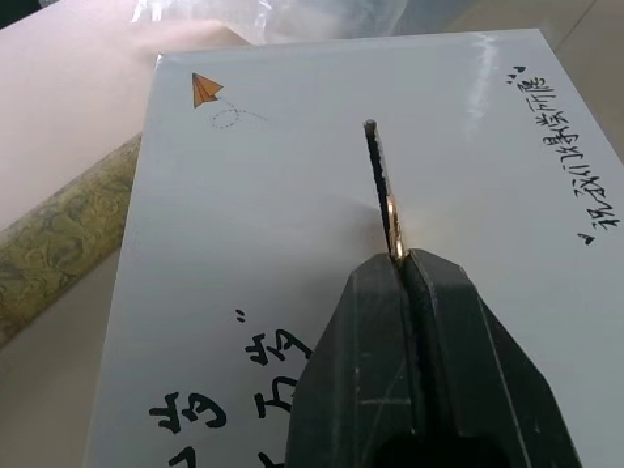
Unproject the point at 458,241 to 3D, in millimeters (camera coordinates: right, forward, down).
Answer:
(34, 118, 2)

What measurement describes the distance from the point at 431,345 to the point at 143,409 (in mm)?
60

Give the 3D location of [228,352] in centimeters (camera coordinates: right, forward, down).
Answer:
(-1.7, 10.6, 2.4)

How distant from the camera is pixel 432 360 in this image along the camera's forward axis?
0.067 metres

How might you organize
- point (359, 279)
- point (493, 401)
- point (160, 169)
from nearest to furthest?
1. point (493, 401)
2. point (359, 279)
3. point (160, 169)

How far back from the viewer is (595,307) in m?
0.107

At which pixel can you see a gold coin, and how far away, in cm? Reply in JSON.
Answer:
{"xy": [391, 215], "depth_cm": 12.0}

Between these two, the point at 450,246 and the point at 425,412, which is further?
the point at 450,246

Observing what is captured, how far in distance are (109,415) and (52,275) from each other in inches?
7.58

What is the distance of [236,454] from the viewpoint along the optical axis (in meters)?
0.094

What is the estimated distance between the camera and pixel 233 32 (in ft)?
1.237

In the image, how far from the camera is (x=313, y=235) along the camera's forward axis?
4.82 inches

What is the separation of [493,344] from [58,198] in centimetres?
25.4

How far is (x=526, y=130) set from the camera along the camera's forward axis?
0.139 m

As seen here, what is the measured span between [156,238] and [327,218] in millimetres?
41

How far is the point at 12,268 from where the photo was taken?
10.03 inches

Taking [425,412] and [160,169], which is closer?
[425,412]

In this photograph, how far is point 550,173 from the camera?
0.130 m
